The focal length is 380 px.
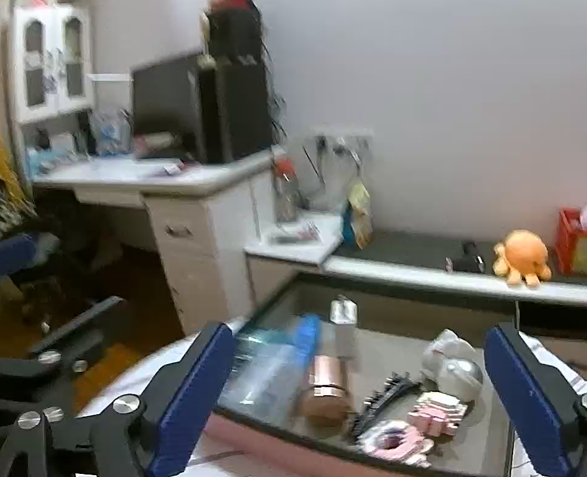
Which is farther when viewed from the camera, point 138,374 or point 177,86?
point 177,86

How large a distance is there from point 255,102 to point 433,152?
68.0 cm

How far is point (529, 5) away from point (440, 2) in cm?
31.3

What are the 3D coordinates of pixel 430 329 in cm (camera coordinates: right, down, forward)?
(15.4, 10.5, 40.0)

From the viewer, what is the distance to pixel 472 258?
1.10 m

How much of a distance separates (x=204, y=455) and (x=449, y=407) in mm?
218

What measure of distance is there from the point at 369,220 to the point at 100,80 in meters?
1.89

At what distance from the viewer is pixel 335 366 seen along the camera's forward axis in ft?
1.07

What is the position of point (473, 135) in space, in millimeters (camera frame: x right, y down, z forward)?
(610, -357, 1151)

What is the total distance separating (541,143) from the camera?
103.9cm

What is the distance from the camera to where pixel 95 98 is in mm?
2075

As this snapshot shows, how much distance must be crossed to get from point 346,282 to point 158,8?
6.065 ft

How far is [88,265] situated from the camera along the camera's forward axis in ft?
5.67

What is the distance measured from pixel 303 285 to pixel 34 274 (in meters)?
1.66

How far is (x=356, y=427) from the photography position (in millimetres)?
297

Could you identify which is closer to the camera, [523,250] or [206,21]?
[523,250]

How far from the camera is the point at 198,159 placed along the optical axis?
56.56 inches

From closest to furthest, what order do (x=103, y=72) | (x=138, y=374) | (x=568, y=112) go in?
(x=138, y=374), (x=568, y=112), (x=103, y=72)

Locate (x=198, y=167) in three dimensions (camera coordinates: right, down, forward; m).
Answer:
(-0.347, -0.251, 1.318)

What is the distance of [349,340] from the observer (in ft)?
1.26

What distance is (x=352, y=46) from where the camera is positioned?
1.24 meters

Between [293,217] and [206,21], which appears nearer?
[206,21]

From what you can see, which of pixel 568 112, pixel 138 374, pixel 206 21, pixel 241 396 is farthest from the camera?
pixel 206 21
